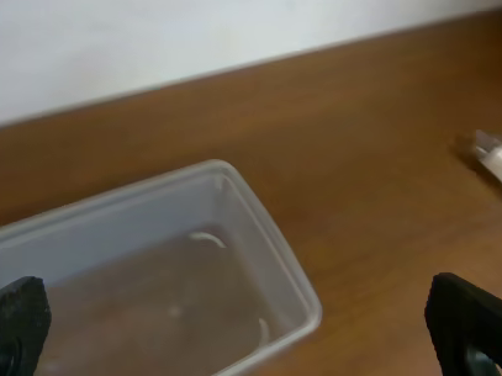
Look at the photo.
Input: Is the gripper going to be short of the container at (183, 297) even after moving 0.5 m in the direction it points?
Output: No
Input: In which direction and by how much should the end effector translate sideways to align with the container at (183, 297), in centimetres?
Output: 5.9 left
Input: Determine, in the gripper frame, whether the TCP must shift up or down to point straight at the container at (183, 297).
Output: down
